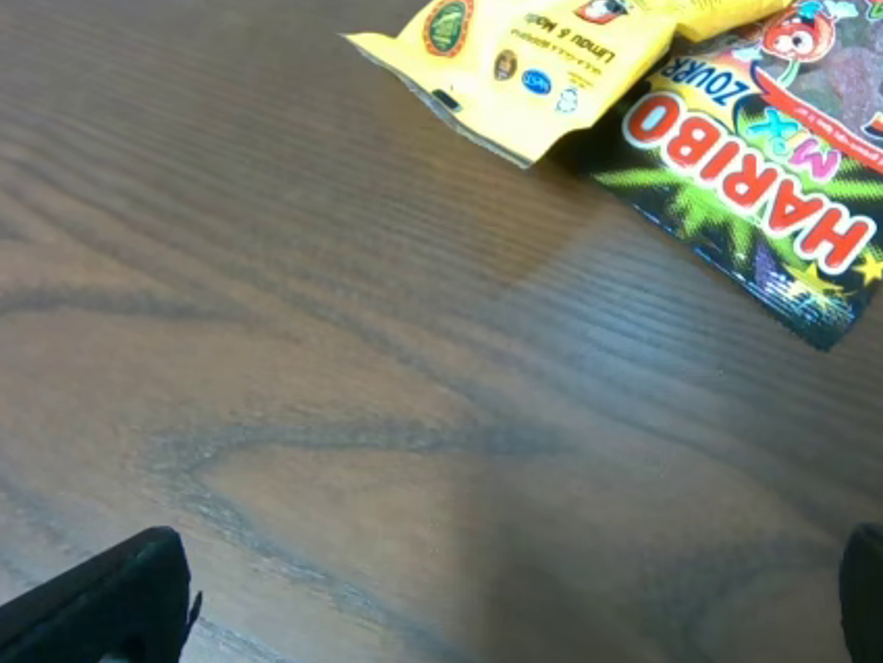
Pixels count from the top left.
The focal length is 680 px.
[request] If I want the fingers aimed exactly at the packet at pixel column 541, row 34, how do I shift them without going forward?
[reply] right by 1.1 cm / up by 6.8 cm
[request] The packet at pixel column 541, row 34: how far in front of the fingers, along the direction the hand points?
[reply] about 17.0 cm
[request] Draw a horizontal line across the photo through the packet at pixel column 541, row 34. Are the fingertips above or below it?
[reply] below
